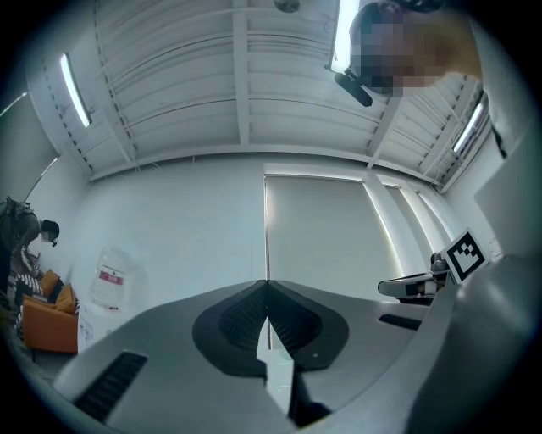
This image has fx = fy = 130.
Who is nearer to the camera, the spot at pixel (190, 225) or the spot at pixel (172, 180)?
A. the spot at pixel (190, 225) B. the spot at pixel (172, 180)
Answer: A. the spot at pixel (190, 225)
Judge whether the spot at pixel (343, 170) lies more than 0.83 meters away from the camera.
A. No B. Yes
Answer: B. Yes
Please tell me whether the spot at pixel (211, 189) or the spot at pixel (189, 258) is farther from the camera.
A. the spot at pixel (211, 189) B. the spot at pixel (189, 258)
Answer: A. the spot at pixel (211, 189)
